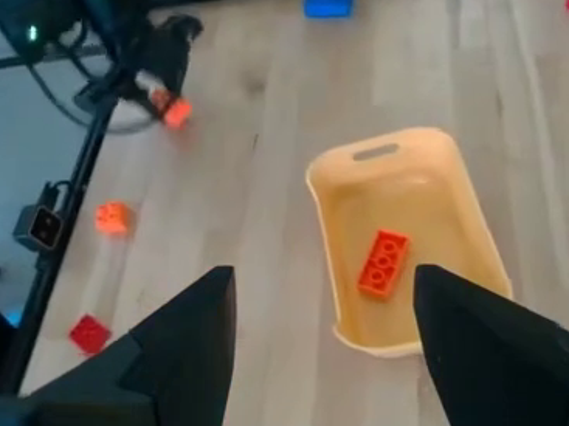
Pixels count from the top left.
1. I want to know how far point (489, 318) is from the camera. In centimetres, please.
7.8 cm.
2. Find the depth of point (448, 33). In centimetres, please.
64.6 cm.
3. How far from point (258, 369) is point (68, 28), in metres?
0.406 m.
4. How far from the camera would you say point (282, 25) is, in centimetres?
73.5 cm.
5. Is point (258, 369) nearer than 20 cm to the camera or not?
No.
